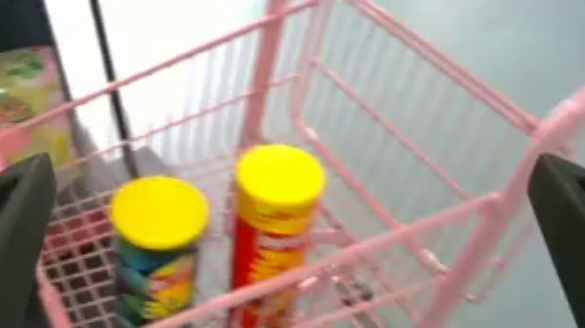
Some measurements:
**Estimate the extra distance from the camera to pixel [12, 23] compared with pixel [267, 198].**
Just about 16.8 inches.

